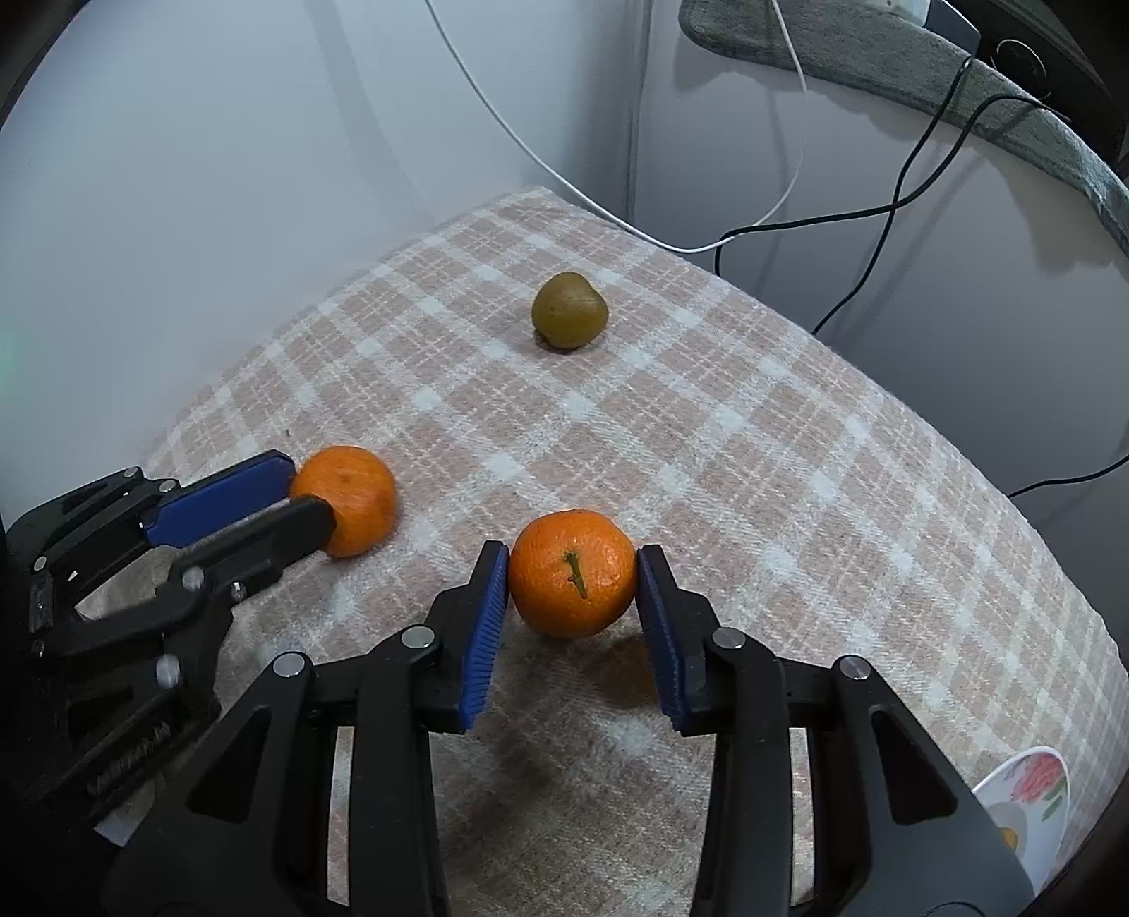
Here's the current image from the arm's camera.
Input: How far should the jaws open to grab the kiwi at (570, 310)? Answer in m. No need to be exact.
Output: 0.03 meters
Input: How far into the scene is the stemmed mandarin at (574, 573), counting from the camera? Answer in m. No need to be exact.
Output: 0.11 meters
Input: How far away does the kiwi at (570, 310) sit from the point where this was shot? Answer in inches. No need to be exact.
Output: 7 inches
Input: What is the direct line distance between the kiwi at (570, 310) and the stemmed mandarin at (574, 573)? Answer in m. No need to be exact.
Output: 0.11 meters
